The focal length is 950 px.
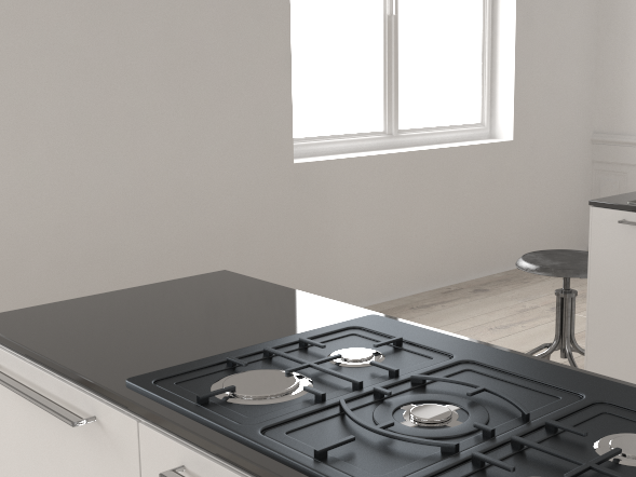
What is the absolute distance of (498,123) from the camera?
5961 millimetres

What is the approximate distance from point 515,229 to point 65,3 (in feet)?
10.6

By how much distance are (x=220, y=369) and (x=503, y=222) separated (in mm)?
4630

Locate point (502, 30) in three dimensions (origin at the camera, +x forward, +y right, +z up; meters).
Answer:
(5.84, 1.14, 1.29)

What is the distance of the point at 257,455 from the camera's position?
120 centimetres

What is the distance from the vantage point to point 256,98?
4.60 metres

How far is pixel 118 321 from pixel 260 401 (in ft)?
1.75

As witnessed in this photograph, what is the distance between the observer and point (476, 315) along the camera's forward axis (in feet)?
16.4

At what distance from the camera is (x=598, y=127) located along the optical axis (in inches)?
253

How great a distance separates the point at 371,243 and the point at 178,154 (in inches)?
51.9

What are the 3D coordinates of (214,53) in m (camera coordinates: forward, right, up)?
(4.41, -0.47, 0.85)

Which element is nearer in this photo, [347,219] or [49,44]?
[49,44]

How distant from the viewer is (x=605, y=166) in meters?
6.41

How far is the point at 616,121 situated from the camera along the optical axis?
6307 mm

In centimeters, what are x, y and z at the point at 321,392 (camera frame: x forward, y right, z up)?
(137, 1, -22)

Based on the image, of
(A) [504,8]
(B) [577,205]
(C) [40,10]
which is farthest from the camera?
(B) [577,205]

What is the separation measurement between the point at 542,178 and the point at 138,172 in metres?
2.94

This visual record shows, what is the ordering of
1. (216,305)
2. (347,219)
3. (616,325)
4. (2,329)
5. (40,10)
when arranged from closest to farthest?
(2,329) → (216,305) → (616,325) → (40,10) → (347,219)

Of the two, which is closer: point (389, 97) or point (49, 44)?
point (49, 44)

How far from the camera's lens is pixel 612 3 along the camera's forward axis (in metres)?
6.20

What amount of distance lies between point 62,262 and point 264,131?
1162 mm

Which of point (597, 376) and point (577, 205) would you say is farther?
point (577, 205)

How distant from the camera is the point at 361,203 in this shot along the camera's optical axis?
5.13m
